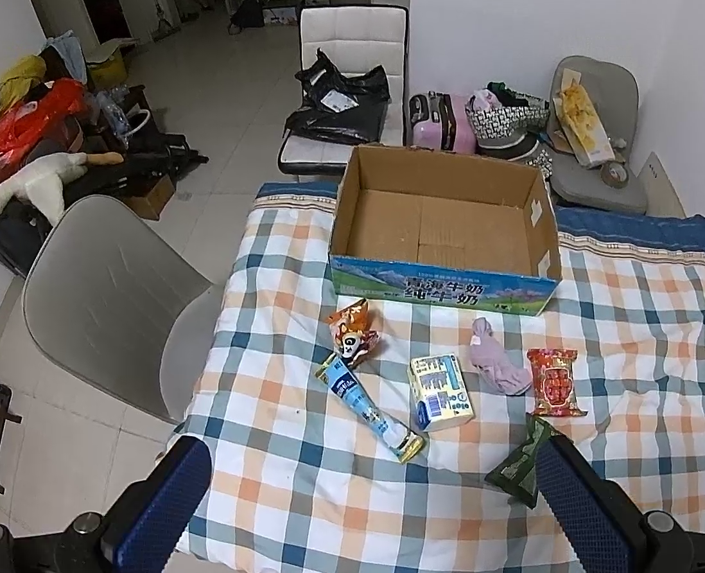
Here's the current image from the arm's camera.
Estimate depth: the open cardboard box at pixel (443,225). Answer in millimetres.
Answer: 694
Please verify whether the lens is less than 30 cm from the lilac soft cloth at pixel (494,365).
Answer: no
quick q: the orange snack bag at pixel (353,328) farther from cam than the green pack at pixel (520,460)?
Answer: yes
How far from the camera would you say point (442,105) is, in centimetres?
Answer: 133.8
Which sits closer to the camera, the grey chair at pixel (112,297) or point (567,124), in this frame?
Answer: grey chair at pixel (112,297)
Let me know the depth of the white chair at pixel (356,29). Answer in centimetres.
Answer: 123.8
